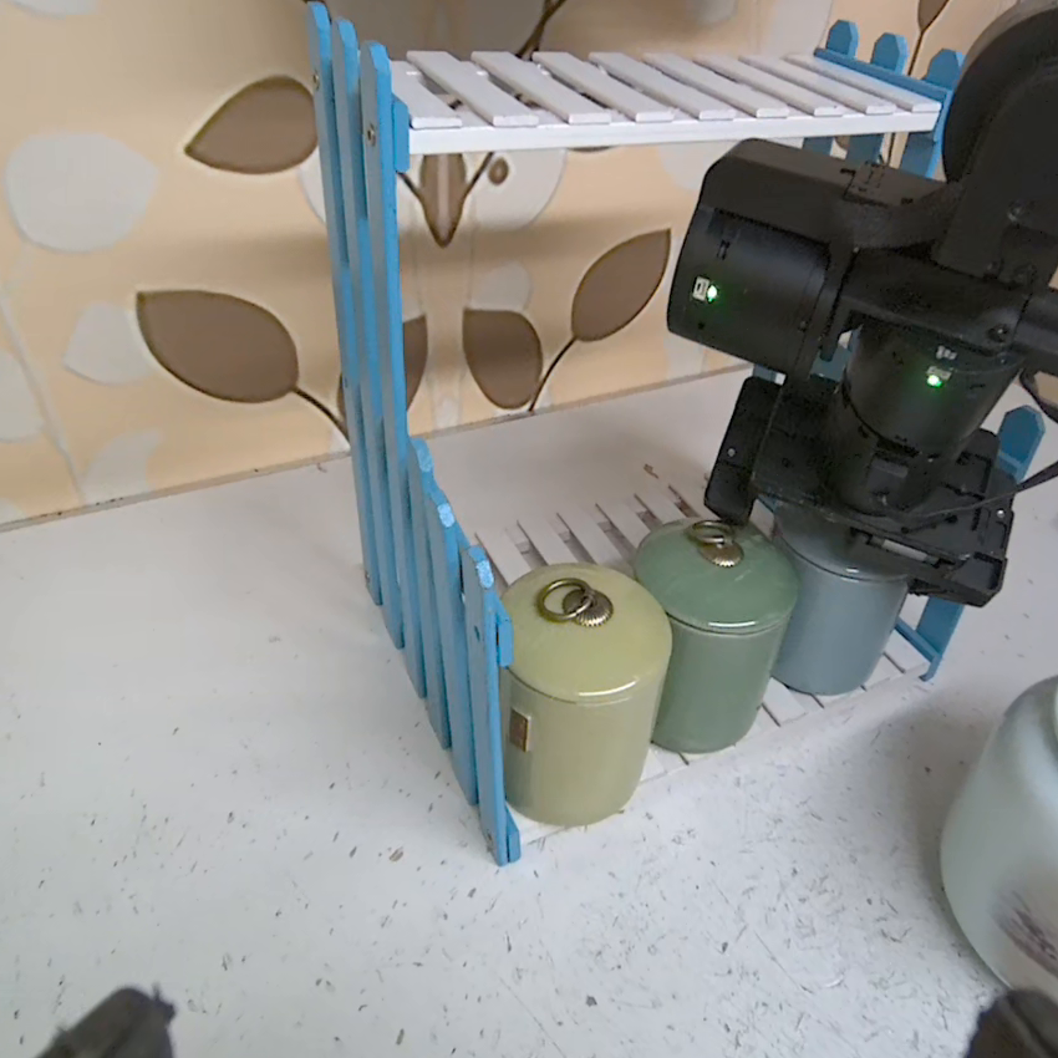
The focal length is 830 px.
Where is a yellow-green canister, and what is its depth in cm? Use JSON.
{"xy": [588, 621], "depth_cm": 35.0}
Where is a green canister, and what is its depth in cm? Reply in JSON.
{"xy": [712, 570], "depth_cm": 39.0}
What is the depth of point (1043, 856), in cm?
32.4
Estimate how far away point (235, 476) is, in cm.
62.6
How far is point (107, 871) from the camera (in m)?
0.369
